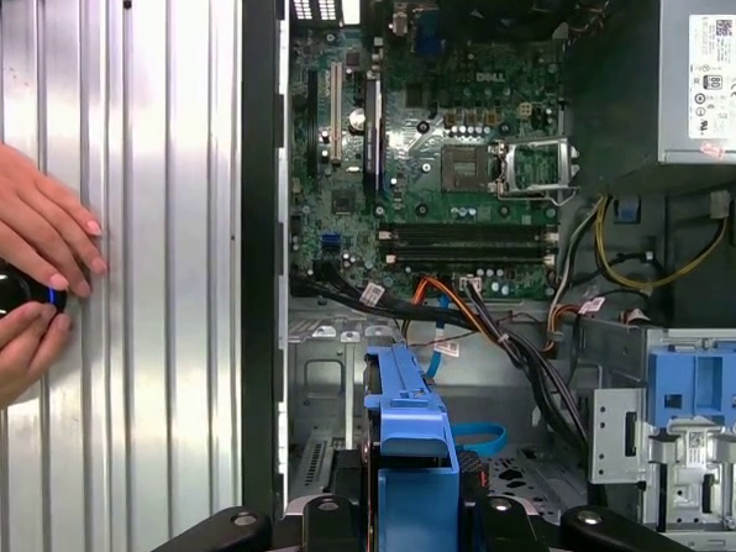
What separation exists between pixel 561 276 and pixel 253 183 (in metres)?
0.299

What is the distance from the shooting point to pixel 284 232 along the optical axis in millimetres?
298

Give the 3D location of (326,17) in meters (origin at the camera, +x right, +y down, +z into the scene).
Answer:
(-0.036, -0.225, 0.428)

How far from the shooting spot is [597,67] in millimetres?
392

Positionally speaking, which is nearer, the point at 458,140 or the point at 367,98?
the point at 367,98

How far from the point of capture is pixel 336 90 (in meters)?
0.437

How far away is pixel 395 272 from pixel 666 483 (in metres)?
0.254

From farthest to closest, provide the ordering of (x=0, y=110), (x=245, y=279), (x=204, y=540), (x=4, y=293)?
(x=0, y=110) → (x=4, y=293) → (x=245, y=279) → (x=204, y=540)

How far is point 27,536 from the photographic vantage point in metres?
0.462

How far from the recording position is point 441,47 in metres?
0.439

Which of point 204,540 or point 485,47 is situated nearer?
point 204,540

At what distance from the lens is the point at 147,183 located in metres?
0.464

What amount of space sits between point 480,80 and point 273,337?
0.308 metres

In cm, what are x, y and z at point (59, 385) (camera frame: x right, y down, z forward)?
(-29.3, 10.5, 46.3)

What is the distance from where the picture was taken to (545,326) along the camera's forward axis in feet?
1.493

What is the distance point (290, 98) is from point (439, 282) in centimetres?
21.0

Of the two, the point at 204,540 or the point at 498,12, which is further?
the point at 498,12

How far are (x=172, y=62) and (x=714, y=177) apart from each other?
0.466 m

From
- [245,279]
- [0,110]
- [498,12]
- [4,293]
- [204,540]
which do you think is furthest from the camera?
[0,110]

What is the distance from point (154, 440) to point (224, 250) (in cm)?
19.3

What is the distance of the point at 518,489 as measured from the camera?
1.274ft

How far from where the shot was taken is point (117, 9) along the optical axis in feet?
1.521

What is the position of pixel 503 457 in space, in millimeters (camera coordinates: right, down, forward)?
(127, 171, 455)
